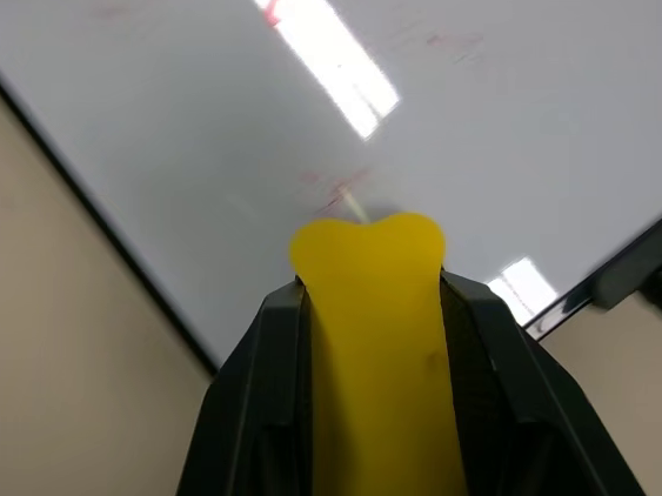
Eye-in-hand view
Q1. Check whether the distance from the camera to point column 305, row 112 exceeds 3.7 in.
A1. yep

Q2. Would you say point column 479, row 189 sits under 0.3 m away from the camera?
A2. yep

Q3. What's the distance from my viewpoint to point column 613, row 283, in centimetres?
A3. approx. 11.8 cm

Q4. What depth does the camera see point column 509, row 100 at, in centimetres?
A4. approx. 12.0 cm

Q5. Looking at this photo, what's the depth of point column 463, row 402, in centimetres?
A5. approx. 7.6 cm

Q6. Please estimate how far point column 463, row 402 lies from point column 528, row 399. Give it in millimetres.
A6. approx. 16 mm

